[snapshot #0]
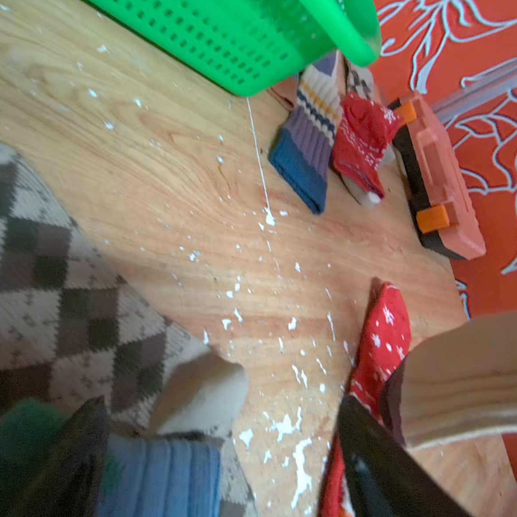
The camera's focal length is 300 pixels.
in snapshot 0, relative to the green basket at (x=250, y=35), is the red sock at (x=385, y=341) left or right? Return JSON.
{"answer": "right"}
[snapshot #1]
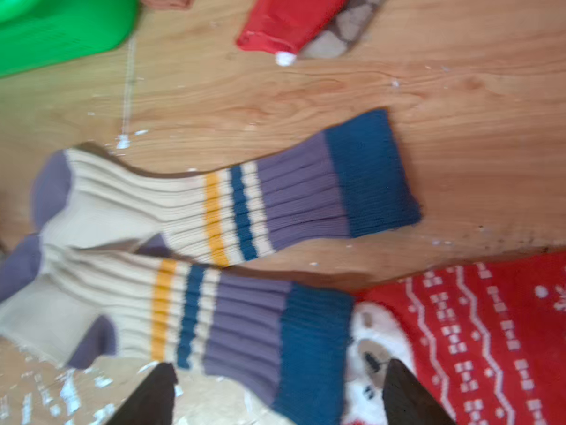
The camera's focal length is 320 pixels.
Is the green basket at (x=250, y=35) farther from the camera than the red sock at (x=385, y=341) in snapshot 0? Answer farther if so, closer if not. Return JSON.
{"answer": "closer"}
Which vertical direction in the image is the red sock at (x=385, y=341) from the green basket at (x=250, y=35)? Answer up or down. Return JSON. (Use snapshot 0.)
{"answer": "down"}
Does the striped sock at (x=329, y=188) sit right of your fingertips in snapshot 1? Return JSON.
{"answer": true}
